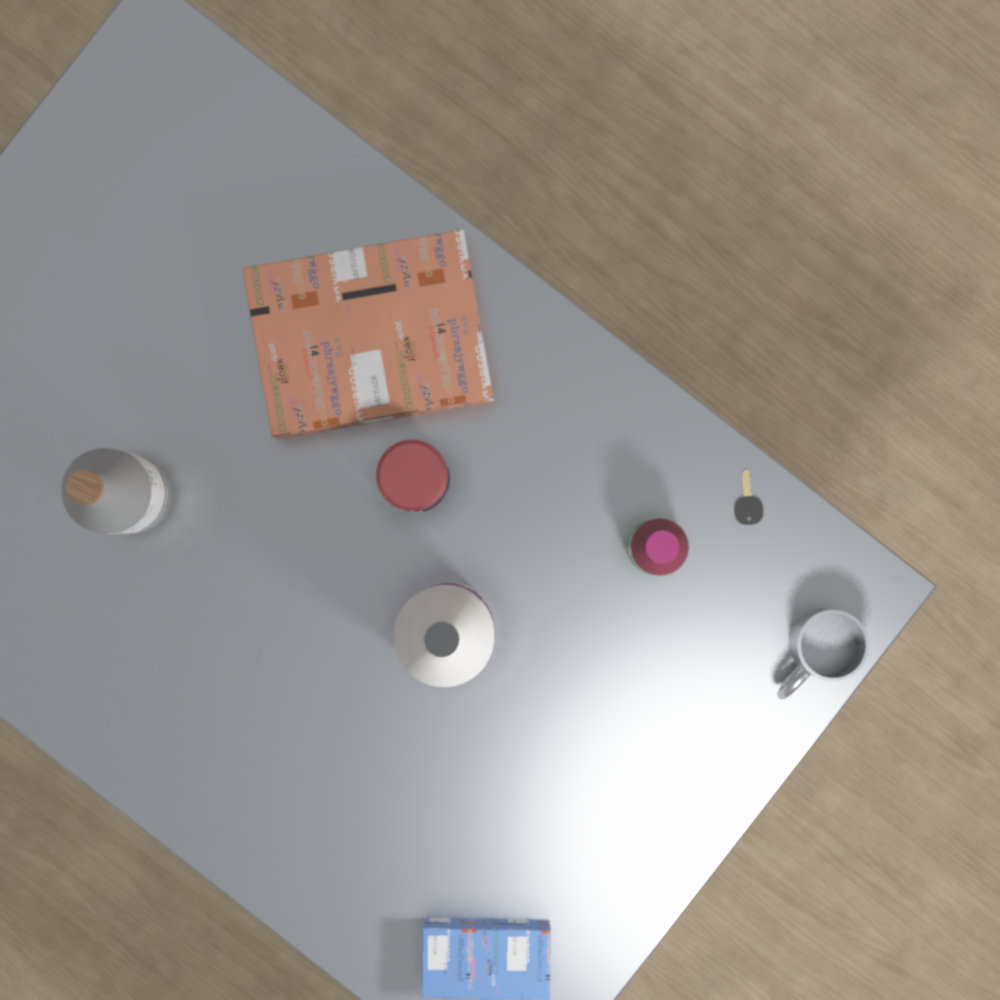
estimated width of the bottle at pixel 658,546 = 0.06 m
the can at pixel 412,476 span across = 0.07 m
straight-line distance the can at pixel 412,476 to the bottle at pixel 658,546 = 0.23 m
